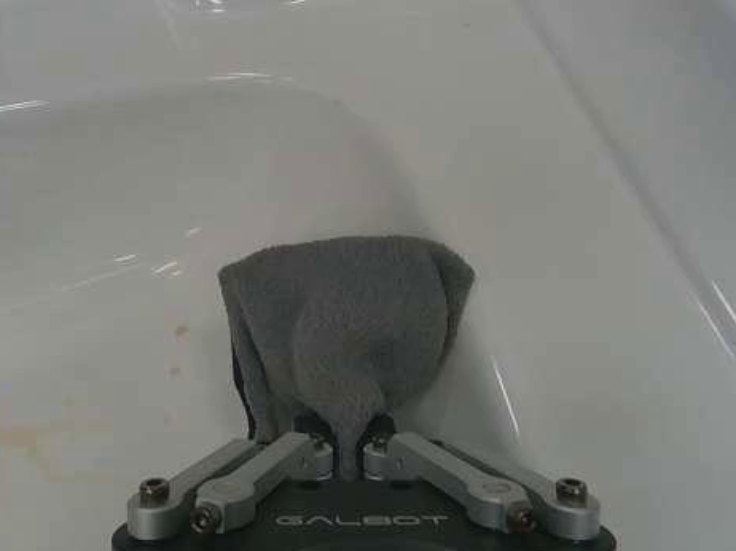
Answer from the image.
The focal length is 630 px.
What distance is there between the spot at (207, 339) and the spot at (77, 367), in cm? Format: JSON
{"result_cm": 7.6}

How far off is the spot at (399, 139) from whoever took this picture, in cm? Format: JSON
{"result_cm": 27.2}

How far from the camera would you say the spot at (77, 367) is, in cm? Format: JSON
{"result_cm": 32.7}

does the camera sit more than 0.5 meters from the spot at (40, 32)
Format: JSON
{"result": false}

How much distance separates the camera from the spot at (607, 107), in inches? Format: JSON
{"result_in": 10.8}

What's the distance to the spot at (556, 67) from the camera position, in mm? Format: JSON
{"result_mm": 293}

